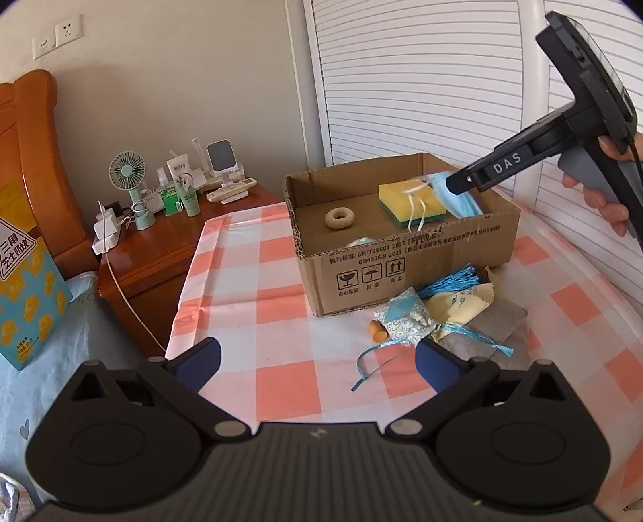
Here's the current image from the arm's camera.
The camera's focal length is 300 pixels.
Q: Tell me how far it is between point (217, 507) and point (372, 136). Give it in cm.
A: About 91.0 cm apart.
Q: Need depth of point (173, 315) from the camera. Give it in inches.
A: 24.6 in, roughly.
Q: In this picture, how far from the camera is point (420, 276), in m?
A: I'd say 0.296 m.
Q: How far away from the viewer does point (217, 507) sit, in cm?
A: 3.7 cm or so.
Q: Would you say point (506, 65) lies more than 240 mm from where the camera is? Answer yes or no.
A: yes
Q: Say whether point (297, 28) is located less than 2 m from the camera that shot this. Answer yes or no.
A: yes
